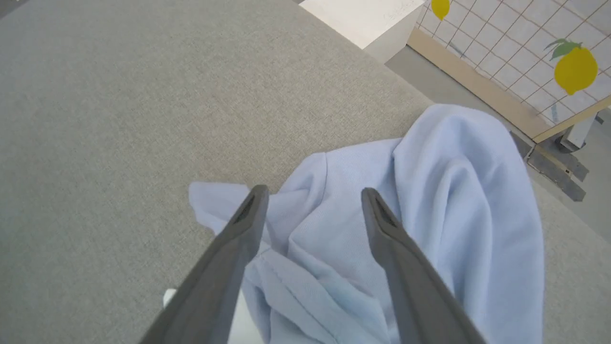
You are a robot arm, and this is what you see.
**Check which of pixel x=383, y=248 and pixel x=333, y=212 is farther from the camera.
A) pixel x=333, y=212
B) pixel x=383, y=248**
A)

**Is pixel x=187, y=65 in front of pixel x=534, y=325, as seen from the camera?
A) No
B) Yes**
A)

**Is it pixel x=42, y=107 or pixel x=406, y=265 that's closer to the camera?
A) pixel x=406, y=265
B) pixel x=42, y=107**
A)

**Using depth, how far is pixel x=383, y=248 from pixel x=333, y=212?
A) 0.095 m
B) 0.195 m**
A)

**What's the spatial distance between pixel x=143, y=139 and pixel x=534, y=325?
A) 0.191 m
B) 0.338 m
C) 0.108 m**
B)

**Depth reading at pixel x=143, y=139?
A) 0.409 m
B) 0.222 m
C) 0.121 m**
B)

